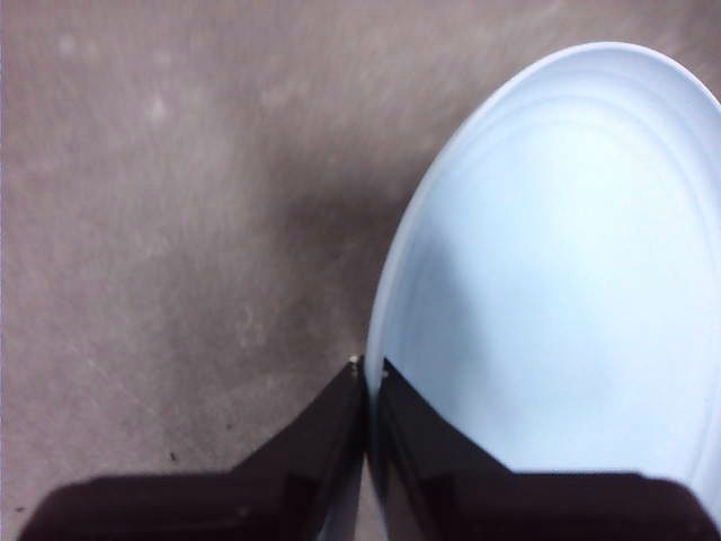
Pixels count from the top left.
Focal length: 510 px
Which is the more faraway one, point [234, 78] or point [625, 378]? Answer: point [234, 78]
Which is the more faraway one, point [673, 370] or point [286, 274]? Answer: point [286, 274]
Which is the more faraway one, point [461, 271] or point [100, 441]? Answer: point [100, 441]
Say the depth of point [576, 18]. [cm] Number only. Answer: 32.3
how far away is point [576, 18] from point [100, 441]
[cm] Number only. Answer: 36.3
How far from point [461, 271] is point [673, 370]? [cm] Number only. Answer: 10.7
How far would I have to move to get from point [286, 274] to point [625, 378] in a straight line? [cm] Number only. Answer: 16.6
